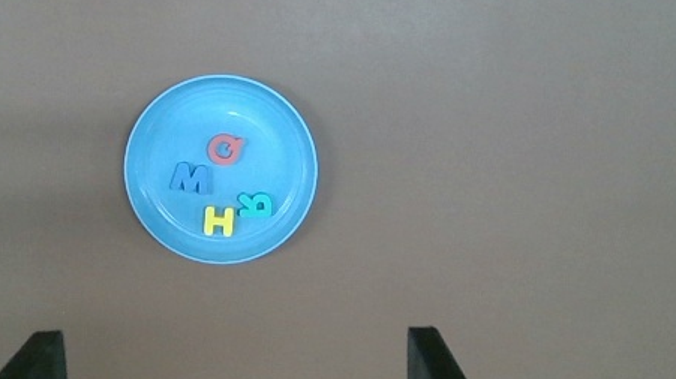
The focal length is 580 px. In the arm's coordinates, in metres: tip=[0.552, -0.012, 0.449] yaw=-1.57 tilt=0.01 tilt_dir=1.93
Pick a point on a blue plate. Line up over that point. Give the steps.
Blue plate: at (281, 138)
Where the gripper would land: (268, 131)
Gap right in the image ≈ 0.014 m
Gap up in the image ≈ -0.008 m
Image right, in the arm's axes = (cos(yaw), sin(yaw)) = (cos(-1.57), sin(-1.57)) = (0.001, -1.000)
Image up, in the arm's axes = (-sin(yaw), cos(yaw)) = (1.000, 0.001)
Move = gap right · image right + gap up · image up = 0.014 · (0.001, -1.000) + (-0.008) · (1.000, 0.001) = (-0.008, -0.014) m
Goal = tip + move = (0.552, -0.012) + (-0.008, -0.014) = (0.544, -0.026) m
Distance to move = √((-0.008)² + (-0.014)²) = 0.016 m
Lined up to begin with (within 0.02 m)? 0.016 < 0.02, so yes
